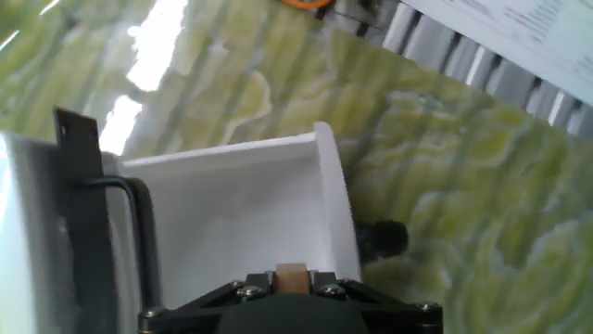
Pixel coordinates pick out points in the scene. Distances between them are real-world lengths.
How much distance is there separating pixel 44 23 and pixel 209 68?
15.8 centimetres

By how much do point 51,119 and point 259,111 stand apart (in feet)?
0.617

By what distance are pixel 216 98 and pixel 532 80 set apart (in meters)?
0.279

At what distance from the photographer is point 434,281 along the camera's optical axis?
0.360 metres

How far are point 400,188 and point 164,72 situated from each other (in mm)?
234

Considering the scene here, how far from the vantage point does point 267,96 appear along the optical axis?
0.374 meters

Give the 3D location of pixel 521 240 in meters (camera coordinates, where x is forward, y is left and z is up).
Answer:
(0.359, -0.190, -0.066)

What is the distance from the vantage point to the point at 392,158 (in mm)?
367

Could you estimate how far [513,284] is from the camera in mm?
357

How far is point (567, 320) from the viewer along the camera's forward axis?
0.354 meters

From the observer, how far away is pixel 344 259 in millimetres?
272

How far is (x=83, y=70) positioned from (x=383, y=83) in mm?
269

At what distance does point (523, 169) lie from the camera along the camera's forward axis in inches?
14.30

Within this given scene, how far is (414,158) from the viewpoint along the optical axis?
36.7 cm

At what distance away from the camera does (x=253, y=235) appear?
36.1 centimetres

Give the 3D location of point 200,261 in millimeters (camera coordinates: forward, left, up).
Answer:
(359, 85, -84)

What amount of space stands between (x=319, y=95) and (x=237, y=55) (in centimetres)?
8.2

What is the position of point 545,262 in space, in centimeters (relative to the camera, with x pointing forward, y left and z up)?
(35.8, -20.9, -8.4)
